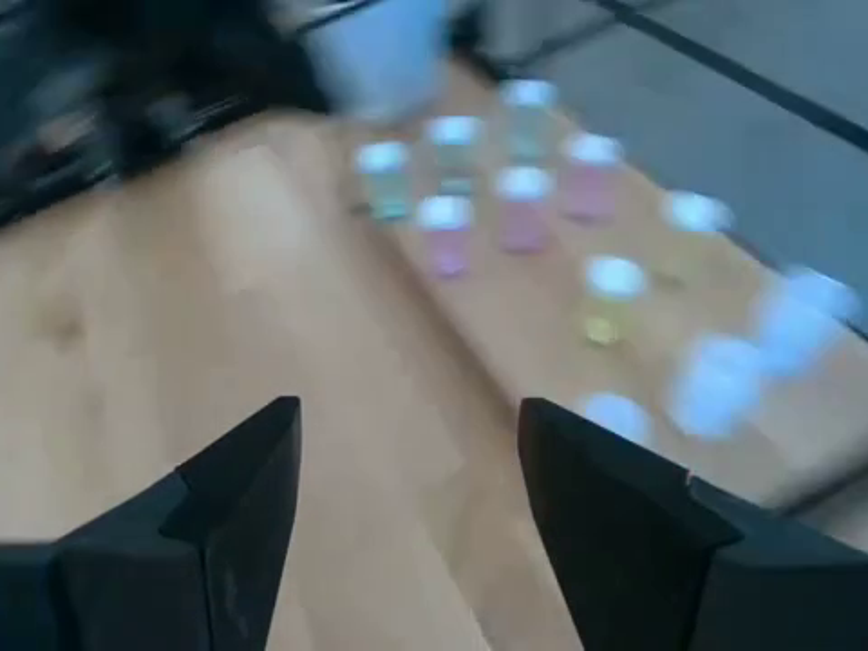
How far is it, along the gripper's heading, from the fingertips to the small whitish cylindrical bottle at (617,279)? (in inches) 8.8
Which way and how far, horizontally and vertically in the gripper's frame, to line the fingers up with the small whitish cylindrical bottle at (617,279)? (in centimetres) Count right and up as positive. [14.0, -4.2]
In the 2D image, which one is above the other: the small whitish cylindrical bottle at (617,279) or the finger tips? the small whitish cylindrical bottle at (617,279)
